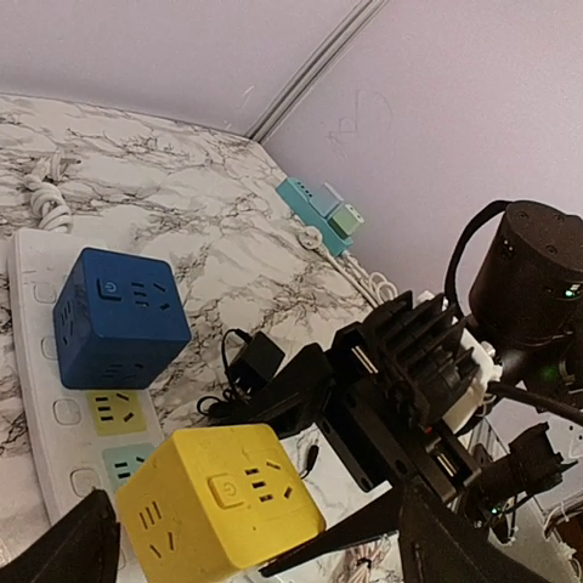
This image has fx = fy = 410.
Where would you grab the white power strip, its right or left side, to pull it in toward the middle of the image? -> Right
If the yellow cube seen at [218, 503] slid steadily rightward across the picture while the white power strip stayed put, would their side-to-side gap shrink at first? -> No
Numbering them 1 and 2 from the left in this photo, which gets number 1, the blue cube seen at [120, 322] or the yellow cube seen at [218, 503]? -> The blue cube
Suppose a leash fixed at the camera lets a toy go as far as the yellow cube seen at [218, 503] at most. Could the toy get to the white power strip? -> No
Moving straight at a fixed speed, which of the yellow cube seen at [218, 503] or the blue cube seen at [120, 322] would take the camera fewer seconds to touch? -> The yellow cube
